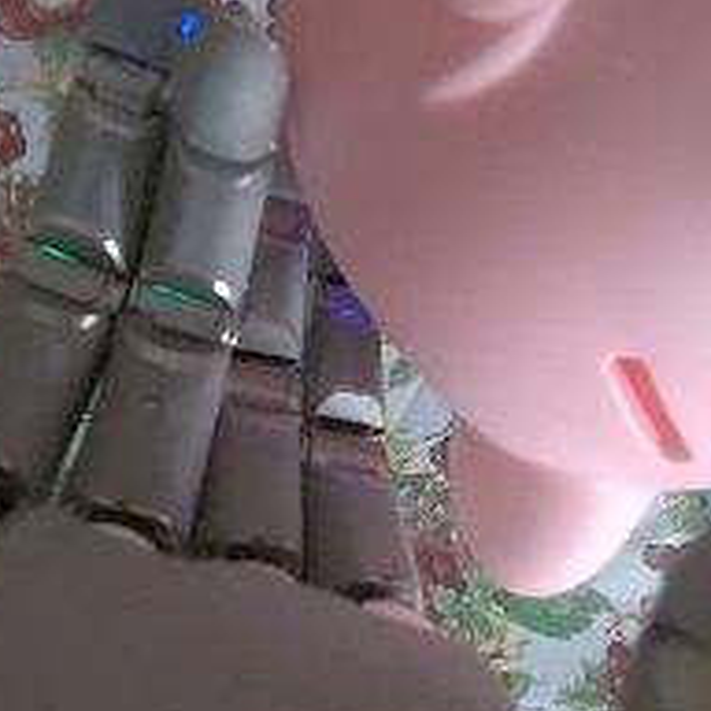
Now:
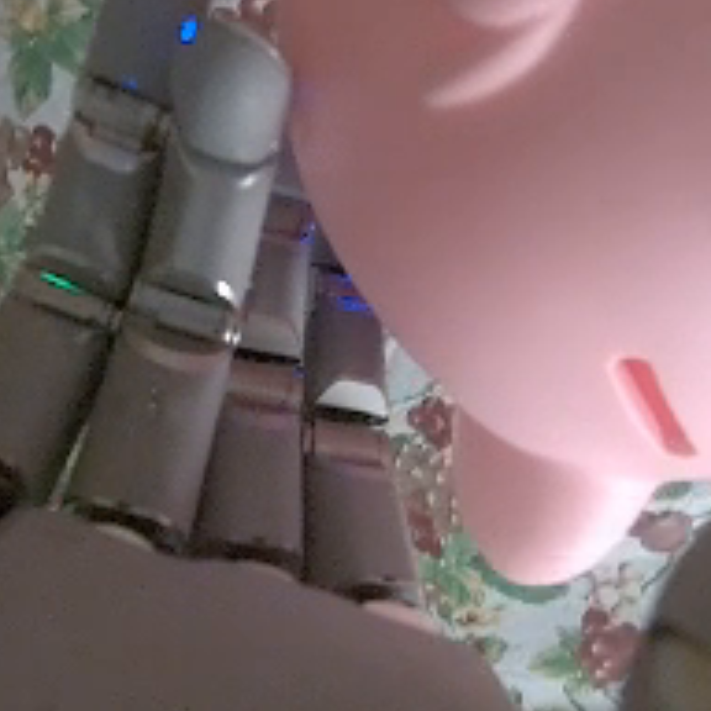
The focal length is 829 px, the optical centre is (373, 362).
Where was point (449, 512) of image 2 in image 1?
[468, 547]
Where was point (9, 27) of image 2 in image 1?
[45, 91]
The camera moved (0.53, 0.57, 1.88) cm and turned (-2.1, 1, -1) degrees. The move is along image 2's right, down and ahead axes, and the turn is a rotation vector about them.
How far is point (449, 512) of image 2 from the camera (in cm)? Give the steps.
Same point in image 1: (468, 547)
Lens distortion: small, but non-square pixels can throw off triangulation
Depth ~ 66.2 cm
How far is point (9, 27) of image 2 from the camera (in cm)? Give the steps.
Same point in image 1: (45, 91)
Lens distortion: small, but non-square pixels can throw off triangulation
Depth ~ 56.7 cm
